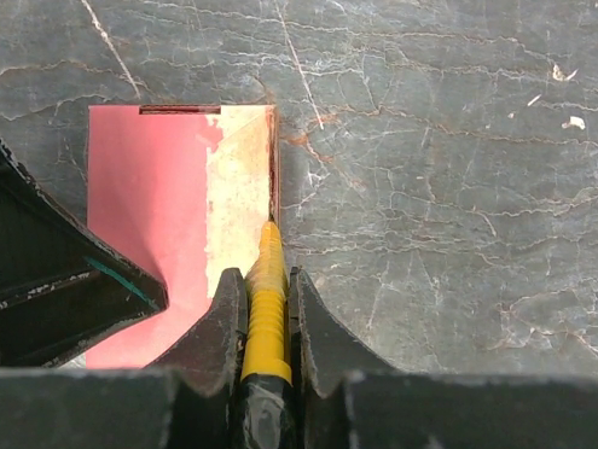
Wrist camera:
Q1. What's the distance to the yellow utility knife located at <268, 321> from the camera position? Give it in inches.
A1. Approximately 4.3 in.

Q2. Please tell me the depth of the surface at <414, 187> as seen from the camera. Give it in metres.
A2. Roughly 0.228 m from the viewpoint.

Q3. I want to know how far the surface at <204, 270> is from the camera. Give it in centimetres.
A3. It's about 19.6 cm away.

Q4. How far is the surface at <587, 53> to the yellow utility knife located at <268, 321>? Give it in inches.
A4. Roughly 8.6 in in a straight line.

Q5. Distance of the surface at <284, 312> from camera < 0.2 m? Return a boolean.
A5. true

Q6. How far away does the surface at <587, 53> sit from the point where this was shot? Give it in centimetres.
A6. Maybe 23.2 cm.

